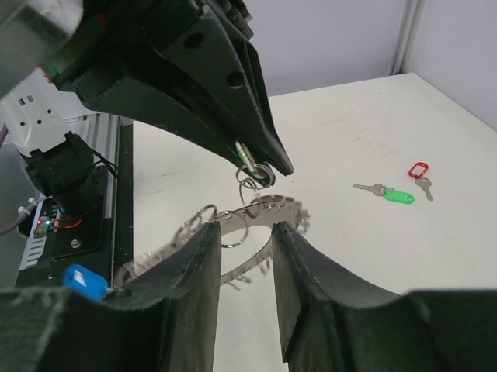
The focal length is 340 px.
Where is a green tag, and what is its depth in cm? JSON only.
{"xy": [398, 197], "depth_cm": 53.7}
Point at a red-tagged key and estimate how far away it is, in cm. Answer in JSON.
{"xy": [419, 168], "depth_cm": 58.5}
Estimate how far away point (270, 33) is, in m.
0.75
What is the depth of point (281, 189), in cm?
56.7
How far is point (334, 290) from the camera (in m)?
0.07
